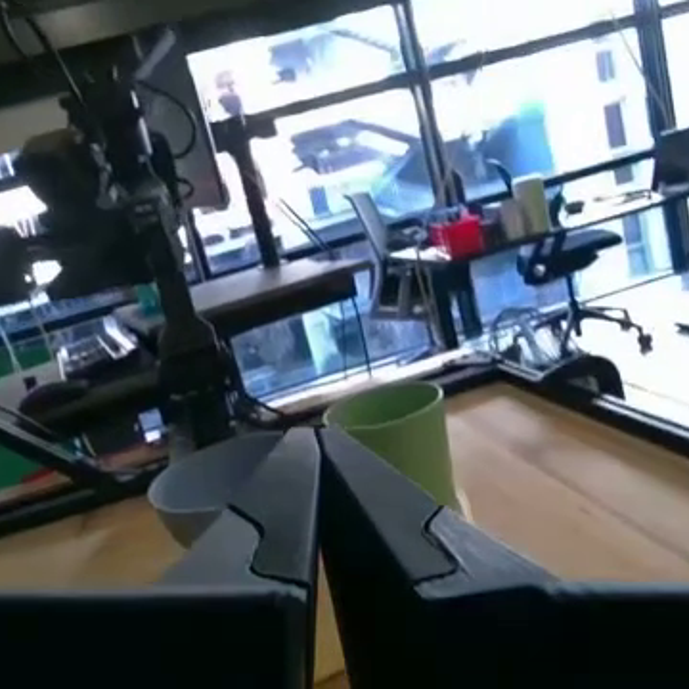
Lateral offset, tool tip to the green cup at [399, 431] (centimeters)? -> Right 7 centimeters
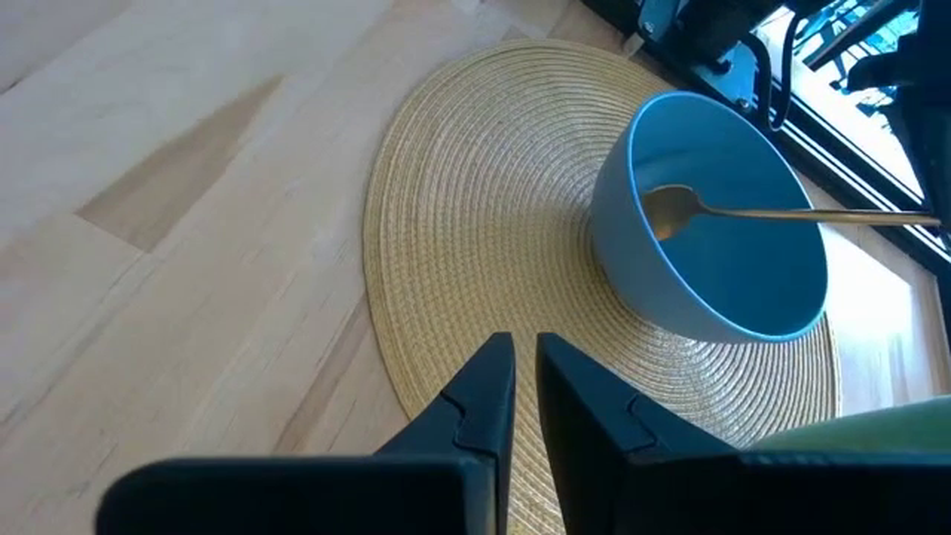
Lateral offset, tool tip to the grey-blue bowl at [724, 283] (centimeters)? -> Right 14 centimeters
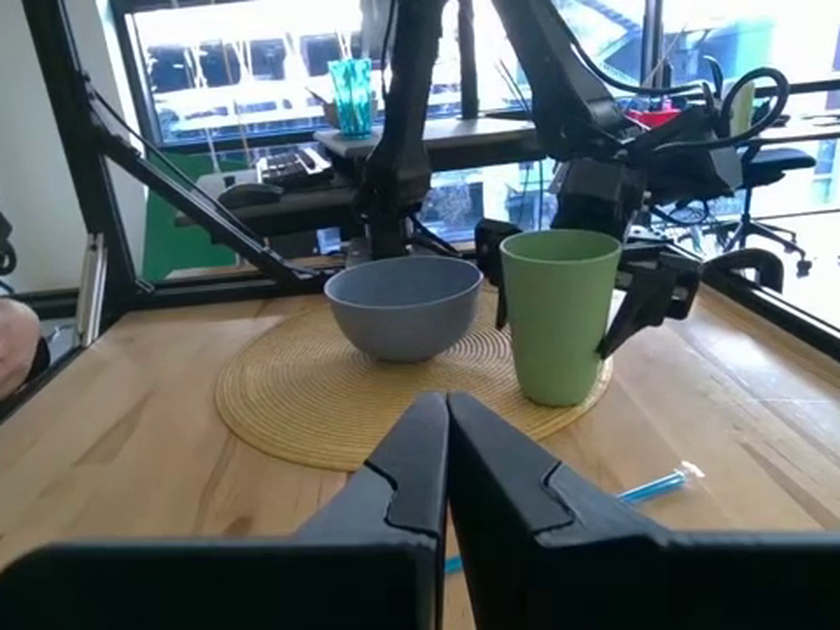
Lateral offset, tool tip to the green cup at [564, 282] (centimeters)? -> Right 10 centimeters
